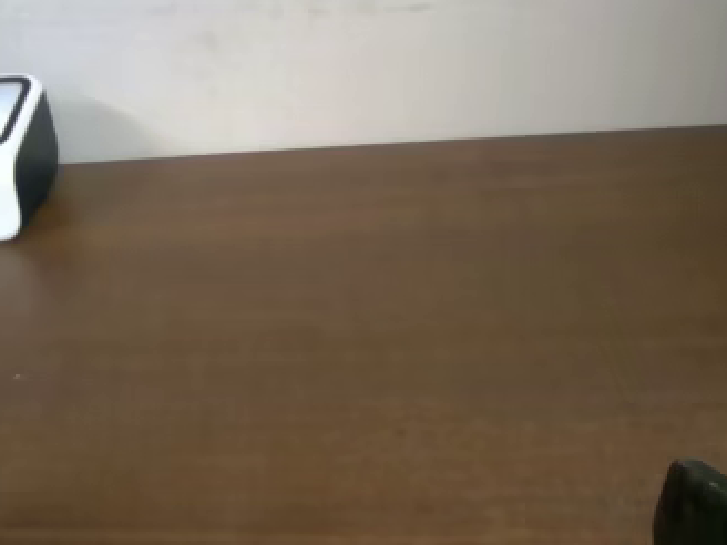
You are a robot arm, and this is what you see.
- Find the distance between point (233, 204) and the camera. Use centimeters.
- It's roughly 54.4 centimeters from the lens.
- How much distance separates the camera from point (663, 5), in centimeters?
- 58.9 centimeters.
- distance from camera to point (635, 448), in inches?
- About 13.1 inches from the camera.
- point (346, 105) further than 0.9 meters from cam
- no
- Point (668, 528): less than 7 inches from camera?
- yes
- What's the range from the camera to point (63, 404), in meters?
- Around 0.360 meters.
